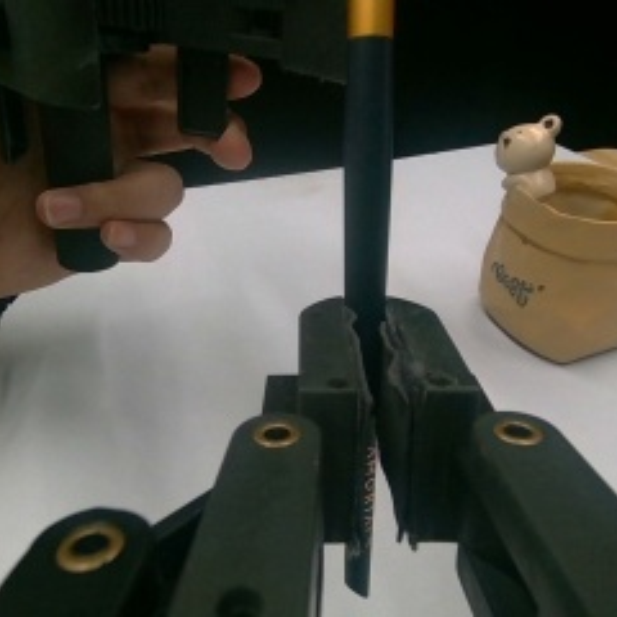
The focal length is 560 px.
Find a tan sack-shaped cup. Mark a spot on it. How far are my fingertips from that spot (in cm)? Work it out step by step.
Where the fingertips would meet: at (359, 340), depth ≈ 11.2 cm
Tan sack-shaped cup: at (579, 237), depth ≈ 23.9 cm
Forward = object depth - fingertip depth = 23.9 - 11.2 = 12.7 cm
Right of the fingertips ≈ 10.5 cm
Down from the fingertips ≈ -3.7 cm
Distance = √(forward² + right² + down²) = √(12.7² + 10.5² + (-3.7)²) = 16.9 cm
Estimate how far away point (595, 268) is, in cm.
24.5
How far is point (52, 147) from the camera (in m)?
0.199
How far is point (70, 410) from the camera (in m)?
0.256
